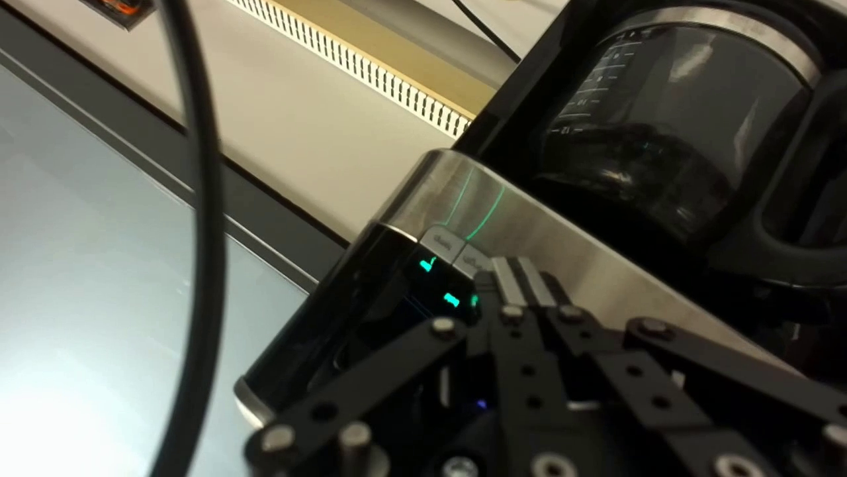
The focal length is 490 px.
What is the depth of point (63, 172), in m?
0.733
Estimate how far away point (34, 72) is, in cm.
67.4
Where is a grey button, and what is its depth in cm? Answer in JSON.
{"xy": [439, 240], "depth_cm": 19.7}
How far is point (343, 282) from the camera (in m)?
0.198
